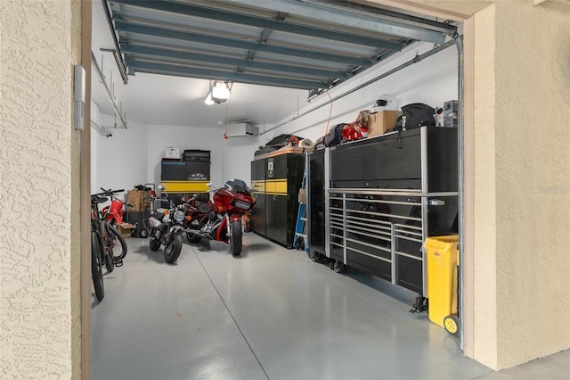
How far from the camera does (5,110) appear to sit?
964 mm

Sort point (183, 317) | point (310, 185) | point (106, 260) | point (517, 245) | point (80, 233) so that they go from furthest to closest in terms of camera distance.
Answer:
point (310, 185), point (106, 260), point (183, 317), point (517, 245), point (80, 233)

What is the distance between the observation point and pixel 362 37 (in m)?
2.86

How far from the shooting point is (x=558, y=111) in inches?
79.0

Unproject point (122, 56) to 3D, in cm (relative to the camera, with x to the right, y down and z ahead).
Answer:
(-154, -126, 302)

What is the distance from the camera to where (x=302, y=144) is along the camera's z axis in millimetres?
5570

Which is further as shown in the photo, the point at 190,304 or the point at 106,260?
the point at 106,260

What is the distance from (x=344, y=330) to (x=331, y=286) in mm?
1051

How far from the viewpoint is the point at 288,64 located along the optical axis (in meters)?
3.33

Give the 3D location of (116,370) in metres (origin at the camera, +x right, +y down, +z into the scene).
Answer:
(-0.98, 1.05, 1.84)

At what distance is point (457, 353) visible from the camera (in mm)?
2033

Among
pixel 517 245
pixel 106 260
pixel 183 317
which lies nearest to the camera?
pixel 517 245

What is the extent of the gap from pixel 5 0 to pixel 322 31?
2.22 metres

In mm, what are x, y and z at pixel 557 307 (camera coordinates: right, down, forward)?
(1709, 735, 1995)

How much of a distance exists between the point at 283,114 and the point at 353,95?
9.24ft

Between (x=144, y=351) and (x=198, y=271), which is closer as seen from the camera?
(x=144, y=351)

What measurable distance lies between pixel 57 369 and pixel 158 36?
236 centimetres

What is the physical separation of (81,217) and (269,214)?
5188 millimetres

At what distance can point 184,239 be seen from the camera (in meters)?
6.54

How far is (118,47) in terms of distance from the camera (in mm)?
2607

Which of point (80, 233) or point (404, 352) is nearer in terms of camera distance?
point (80, 233)

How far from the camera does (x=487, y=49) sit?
5.98ft

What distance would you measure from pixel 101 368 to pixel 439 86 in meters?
3.75
